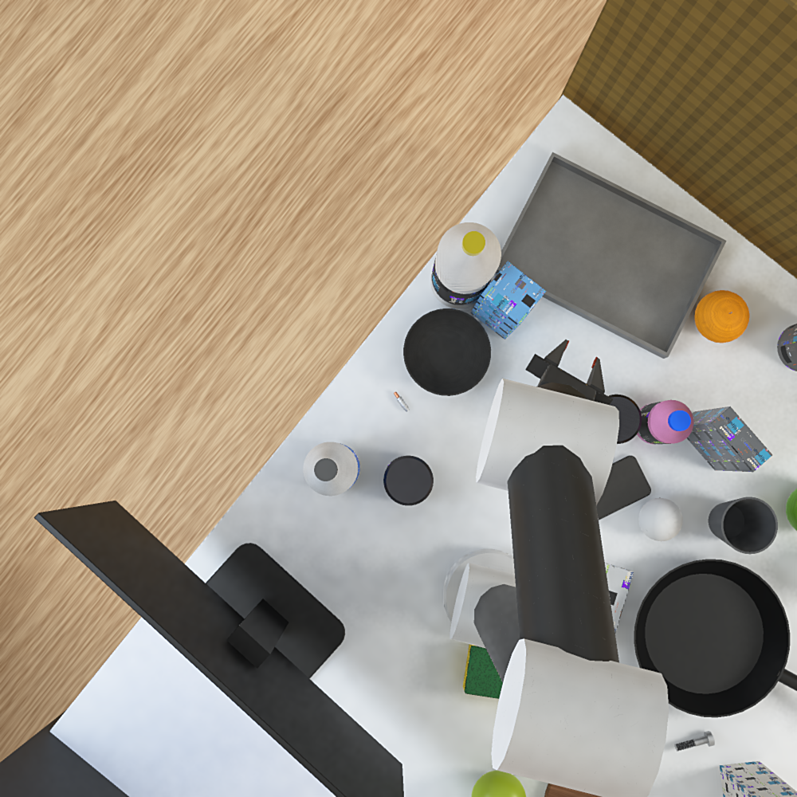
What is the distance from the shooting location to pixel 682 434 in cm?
158.4

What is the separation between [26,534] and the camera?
2.55 meters

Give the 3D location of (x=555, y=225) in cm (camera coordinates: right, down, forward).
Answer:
(25.1, -27.6, 171.8)

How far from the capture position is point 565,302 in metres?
1.68

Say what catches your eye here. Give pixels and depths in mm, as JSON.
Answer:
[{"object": "tray", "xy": [611, 255], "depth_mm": 1716}, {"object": "can", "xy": [408, 480], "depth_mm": 1586}]

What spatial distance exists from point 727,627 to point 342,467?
2.243 ft

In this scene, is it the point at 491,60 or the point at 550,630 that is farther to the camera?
the point at 491,60

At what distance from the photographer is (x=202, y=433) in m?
2.57

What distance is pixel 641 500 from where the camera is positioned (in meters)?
1.70

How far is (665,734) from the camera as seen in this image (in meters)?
0.84

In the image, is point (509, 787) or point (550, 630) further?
point (509, 787)

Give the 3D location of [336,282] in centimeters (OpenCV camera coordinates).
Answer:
(-14.9, -27.9, 259.2)

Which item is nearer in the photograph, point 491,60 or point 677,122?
point 677,122

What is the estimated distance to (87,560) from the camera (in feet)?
4.08

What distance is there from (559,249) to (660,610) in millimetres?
589

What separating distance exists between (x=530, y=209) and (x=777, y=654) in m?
0.79

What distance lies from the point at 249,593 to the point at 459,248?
25.17 inches

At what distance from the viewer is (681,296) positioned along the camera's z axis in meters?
1.71
